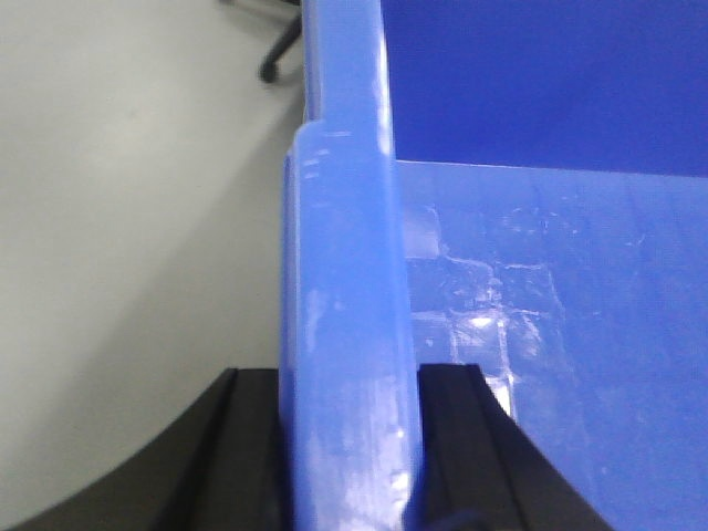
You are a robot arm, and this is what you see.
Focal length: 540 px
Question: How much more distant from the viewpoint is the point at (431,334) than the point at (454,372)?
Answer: 6.9 inches

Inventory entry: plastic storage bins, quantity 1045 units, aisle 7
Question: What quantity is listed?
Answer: 1045 units

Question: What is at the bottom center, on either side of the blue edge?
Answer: Black gripper fingers

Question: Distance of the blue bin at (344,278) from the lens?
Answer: 4.5 inches

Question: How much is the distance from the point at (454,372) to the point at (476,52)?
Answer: 7.6 inches

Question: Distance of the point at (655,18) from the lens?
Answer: 9.7 inches

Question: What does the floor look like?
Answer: Plain, smooth and grey

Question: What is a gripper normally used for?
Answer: It is used to grasp and hold objects.

